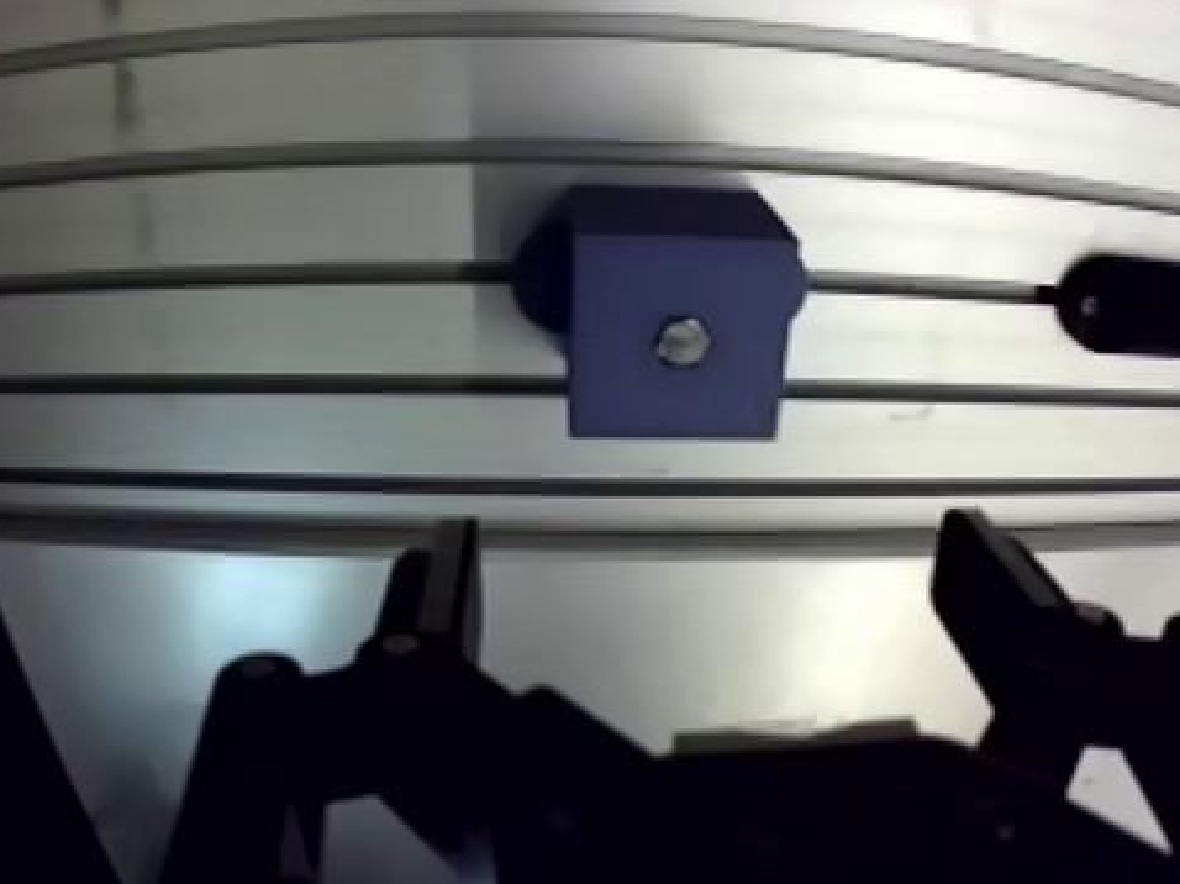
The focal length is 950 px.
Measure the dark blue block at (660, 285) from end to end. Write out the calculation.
Actual size ≈ 9.2 cm
Edges: (660, 188), (660, 435)
Size in pixels = 435 − 188 = 247 px
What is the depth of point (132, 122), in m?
0.344
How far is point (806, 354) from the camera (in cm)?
39.4
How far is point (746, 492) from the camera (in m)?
0.430
